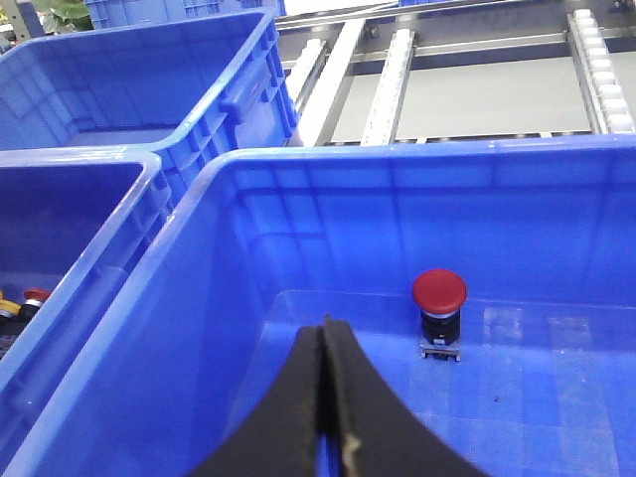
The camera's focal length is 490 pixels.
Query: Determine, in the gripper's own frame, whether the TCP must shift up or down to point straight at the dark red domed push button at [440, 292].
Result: Down
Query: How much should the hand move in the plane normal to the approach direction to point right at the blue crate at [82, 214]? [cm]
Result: 23.2 cm left / 8.6 cm down
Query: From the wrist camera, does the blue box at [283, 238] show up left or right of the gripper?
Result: Left
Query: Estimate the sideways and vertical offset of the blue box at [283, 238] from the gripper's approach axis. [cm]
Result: 3.3 cm left / 9.0 cm down
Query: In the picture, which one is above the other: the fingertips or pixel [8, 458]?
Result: The fingertips
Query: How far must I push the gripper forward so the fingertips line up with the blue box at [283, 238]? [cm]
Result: Around 30.4 cm
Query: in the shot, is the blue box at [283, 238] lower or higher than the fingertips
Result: Higher
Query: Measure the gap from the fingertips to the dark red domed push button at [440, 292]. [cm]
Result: Around 25.4 cm
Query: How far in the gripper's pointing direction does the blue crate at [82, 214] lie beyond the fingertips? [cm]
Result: Around 35.6 cm
